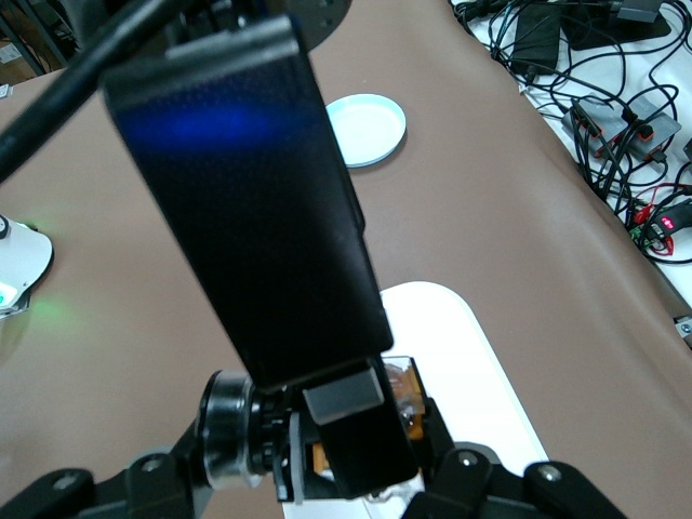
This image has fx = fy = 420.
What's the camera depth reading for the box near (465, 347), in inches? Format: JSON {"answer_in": 16.7}
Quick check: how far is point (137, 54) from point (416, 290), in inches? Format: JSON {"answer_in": 15.7}
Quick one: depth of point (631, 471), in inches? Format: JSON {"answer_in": 18.7}
